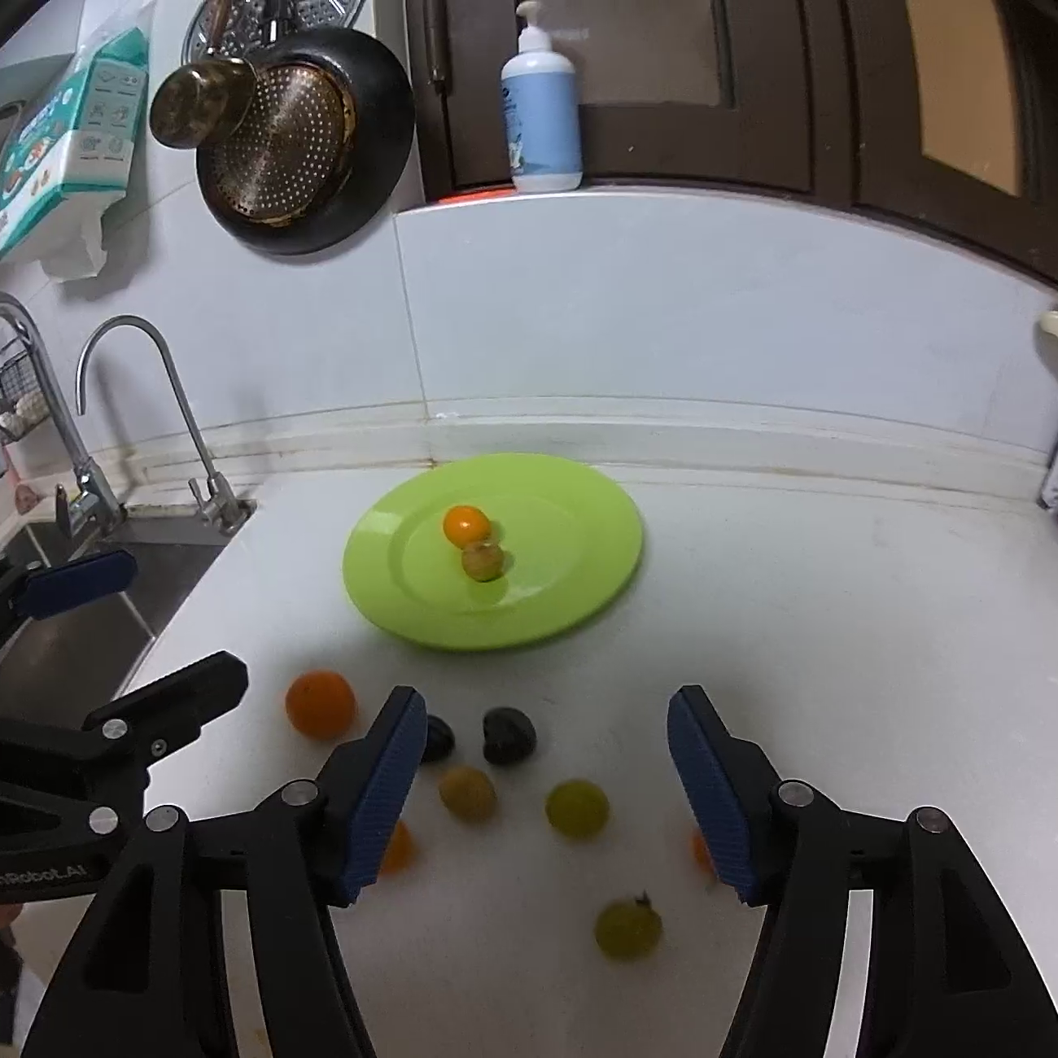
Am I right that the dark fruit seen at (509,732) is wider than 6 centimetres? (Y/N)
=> N
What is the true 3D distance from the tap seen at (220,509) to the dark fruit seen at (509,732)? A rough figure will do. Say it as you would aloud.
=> forty centimetres
